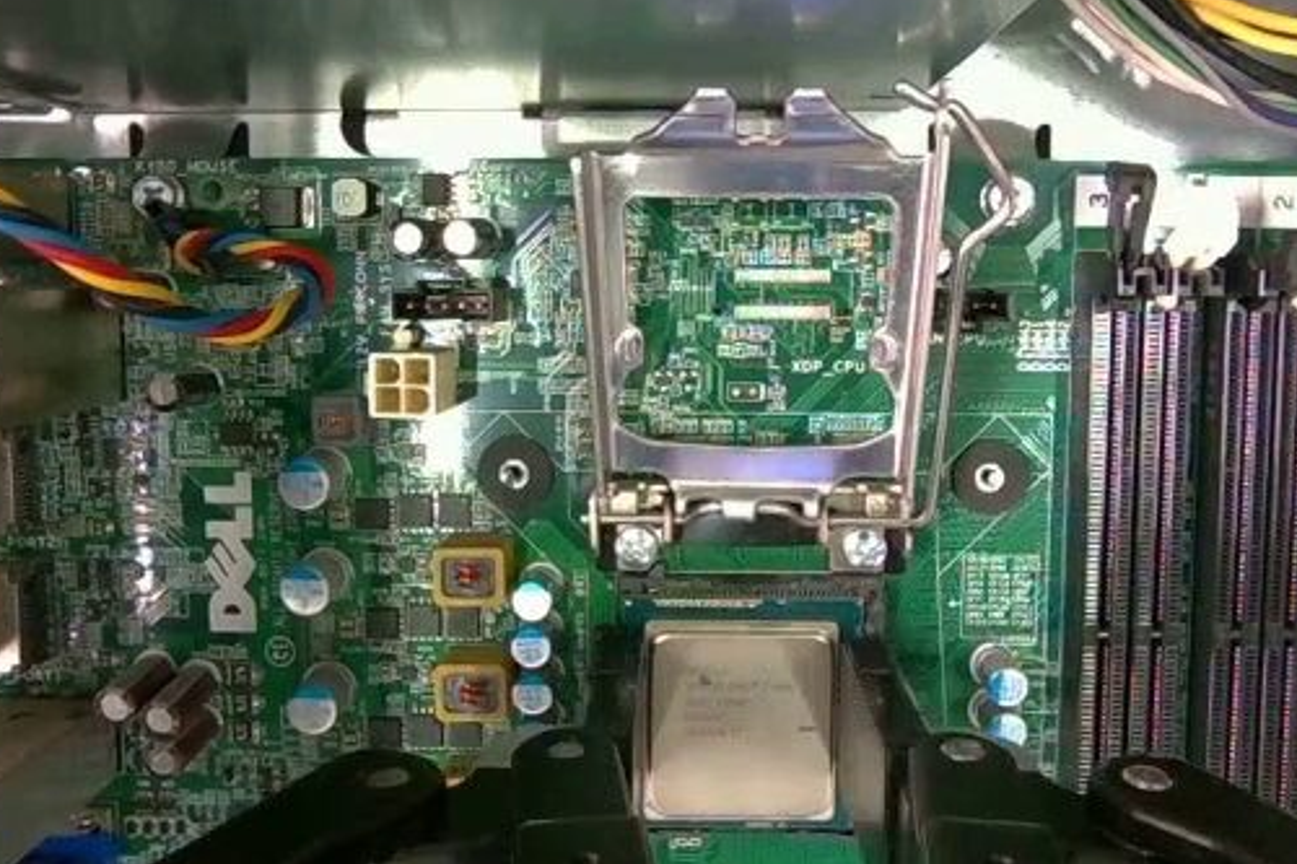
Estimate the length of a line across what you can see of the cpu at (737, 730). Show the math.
Real size ≈ 3.2 cm
Edge pixels: (737, 621), (737, 823)
Apparent size = 823 − 621 = 202 px
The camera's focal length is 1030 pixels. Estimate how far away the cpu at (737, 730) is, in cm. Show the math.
Distance from the camera = focal length × real size ÷ apparent size = 1030 × 3.2 ÷ 202 = 16.3 cm
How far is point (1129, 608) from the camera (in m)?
0.161
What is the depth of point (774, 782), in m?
0.159
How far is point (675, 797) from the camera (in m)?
0.159
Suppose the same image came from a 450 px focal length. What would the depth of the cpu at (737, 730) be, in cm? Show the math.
Distance from the camera = focal length × real size ÷ apparent size = 450 × 3.2 ÷ 202 = 7.1 cm
